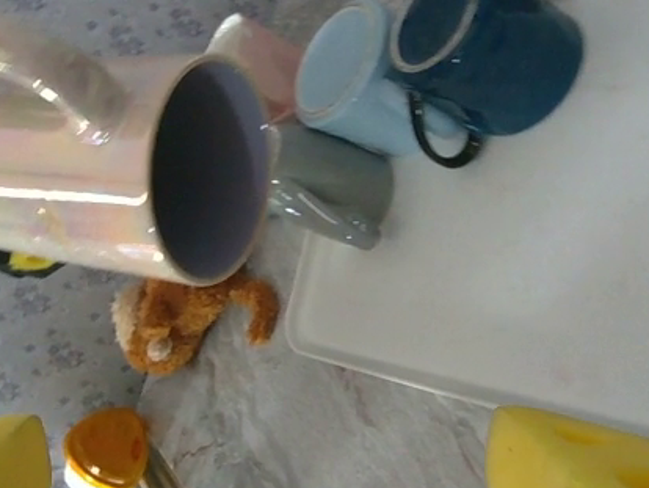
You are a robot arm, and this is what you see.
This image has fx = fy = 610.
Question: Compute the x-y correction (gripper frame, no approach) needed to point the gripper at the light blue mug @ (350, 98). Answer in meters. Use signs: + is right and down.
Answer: 0.062, 0.040

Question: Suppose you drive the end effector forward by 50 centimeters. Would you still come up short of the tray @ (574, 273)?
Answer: nope

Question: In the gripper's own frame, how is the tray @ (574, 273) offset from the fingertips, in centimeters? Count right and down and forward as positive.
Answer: 17.1, 10.2, 21.5

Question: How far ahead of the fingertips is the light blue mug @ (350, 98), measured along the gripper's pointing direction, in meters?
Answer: 0.347

